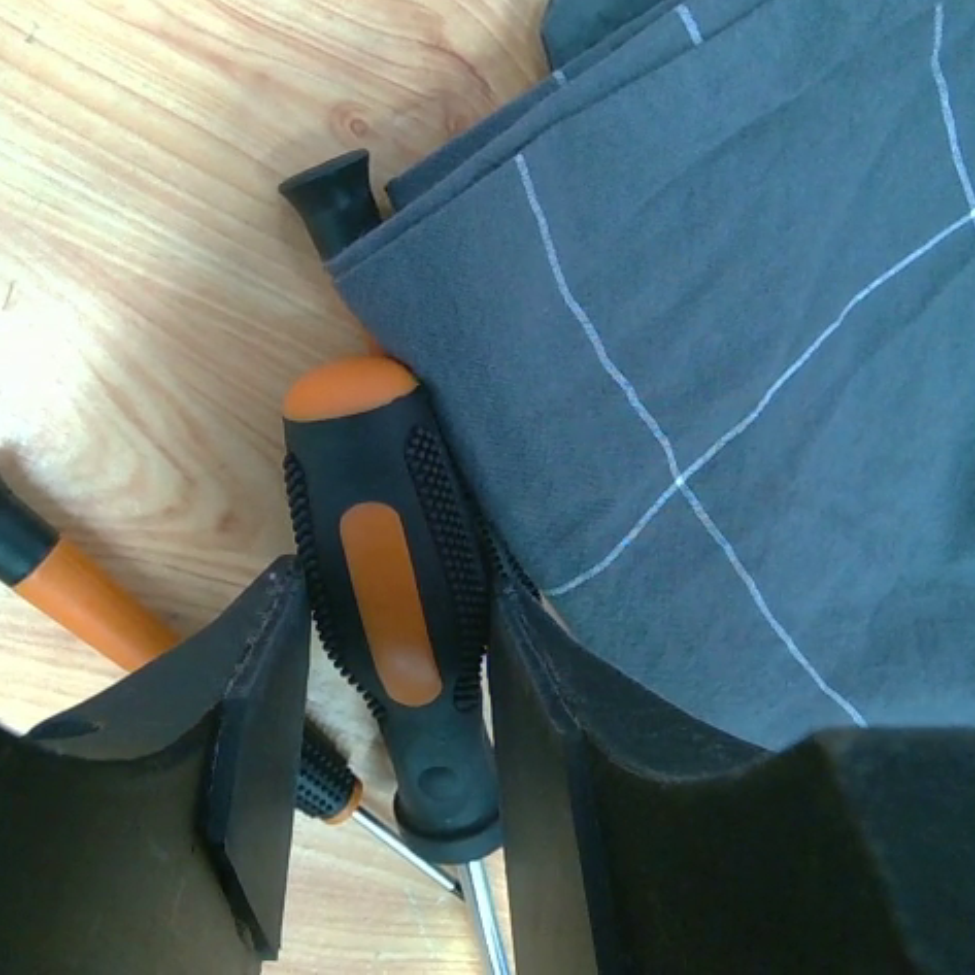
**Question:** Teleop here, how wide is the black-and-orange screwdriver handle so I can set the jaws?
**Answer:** 3.0 cm

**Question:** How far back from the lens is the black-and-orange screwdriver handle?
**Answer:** 13.1 cm

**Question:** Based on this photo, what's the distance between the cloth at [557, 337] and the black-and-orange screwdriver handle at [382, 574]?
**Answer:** 4.9 cm

